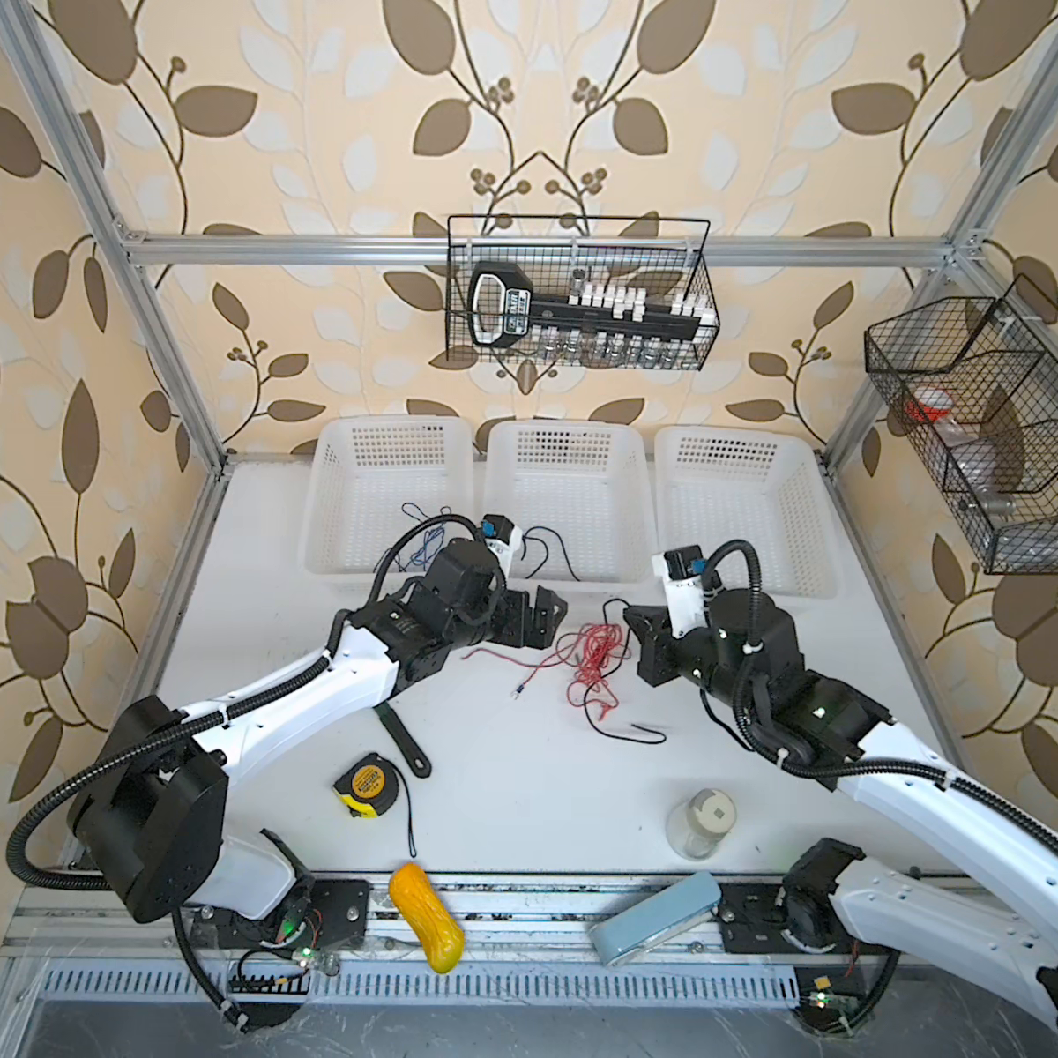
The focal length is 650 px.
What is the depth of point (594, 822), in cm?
82.1
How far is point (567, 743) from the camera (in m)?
0.89
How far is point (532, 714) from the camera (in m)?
0.92
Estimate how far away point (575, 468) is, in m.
1.17
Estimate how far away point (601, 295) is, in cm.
83.1
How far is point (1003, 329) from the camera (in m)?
0.81
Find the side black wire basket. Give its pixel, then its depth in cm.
(1052, 464), 73.6 cm
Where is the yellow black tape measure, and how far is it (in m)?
(372, 785), 0.819 m
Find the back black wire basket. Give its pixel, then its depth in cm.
(522, 289), 83.2 cm
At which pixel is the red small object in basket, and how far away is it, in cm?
(935, 414), 82.2 cm
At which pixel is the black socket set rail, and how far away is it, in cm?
(505, 308), 85.5 cm
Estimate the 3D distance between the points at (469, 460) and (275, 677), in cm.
62.9
